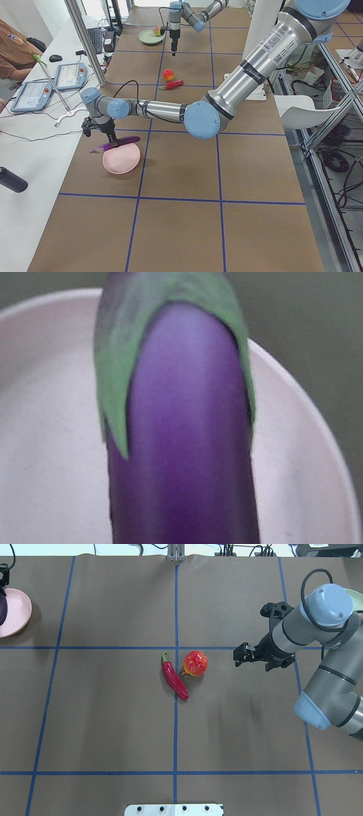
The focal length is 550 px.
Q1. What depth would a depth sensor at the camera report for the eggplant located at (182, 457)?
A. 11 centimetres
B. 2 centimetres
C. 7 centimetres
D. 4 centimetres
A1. A

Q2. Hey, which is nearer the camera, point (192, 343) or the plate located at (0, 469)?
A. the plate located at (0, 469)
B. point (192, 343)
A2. B

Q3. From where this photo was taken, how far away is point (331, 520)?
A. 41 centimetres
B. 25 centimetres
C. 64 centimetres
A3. B

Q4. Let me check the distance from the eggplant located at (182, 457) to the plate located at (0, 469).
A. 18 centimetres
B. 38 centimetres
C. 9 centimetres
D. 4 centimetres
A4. A

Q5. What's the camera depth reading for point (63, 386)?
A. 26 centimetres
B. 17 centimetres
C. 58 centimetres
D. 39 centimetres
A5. A

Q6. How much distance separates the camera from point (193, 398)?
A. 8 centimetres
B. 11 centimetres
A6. B

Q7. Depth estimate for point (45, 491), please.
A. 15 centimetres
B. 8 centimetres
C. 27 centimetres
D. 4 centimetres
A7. C

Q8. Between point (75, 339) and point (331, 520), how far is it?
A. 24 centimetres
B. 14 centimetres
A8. B

